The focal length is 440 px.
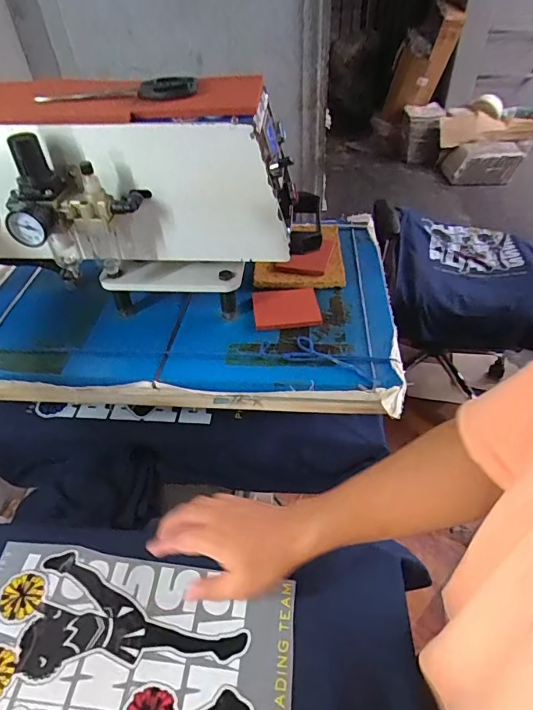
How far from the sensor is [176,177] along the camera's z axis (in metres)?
0.472

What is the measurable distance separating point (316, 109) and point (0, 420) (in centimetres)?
145.7

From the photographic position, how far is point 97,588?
0.477 m

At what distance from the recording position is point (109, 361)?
56.2cm

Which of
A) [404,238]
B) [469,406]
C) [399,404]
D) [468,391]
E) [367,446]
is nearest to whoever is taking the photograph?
[469,406]

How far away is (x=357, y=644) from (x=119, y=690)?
236mm

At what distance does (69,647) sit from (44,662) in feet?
0.078

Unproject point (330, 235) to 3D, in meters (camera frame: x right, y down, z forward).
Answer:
(0.108, -0.204, 0.745)

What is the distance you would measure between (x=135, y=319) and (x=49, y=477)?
283 millimetres

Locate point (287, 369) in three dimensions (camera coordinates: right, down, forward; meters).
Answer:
(0.025, 0.018, 0.538)

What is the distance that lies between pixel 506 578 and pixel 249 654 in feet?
0.879

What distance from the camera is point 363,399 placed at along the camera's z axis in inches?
20.83

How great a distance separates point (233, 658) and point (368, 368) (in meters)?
0.339

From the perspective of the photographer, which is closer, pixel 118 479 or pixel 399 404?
pixel 399 404

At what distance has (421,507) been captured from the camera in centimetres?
40.7

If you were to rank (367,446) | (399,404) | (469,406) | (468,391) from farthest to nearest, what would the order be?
(468,391), (367,446), (399,404), (469,406)

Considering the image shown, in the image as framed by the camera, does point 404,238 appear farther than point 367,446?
Yes

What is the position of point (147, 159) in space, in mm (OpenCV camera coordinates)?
(-126, -206, 461)

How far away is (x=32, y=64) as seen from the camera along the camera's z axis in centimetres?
124.5

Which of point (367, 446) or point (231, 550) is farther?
point (367, 446)

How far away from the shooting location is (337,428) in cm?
63.0

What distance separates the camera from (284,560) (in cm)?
40.4

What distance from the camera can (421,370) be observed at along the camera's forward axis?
6.141ft
